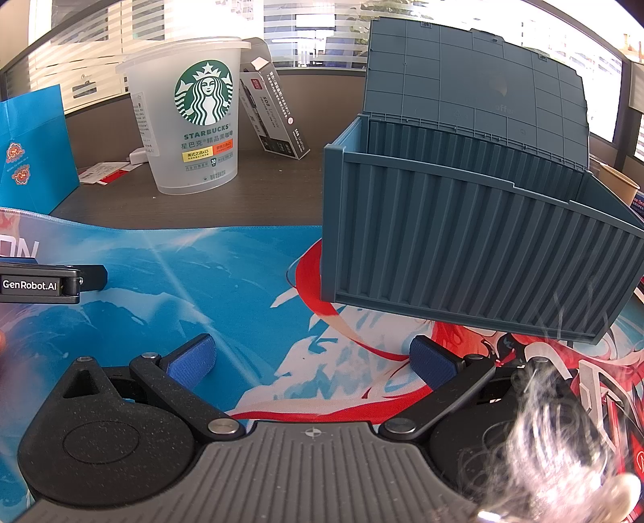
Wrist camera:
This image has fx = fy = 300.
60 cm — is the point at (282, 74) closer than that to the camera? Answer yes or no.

yes

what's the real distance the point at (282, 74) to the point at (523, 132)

It comes to 35.2 cm.

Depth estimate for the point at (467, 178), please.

Maybe 11.8 cm.

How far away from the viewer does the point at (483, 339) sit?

Its depth is about 15.9 cm.

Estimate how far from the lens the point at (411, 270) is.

Depth: 15.7 cm.

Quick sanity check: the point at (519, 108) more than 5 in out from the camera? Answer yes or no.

yes

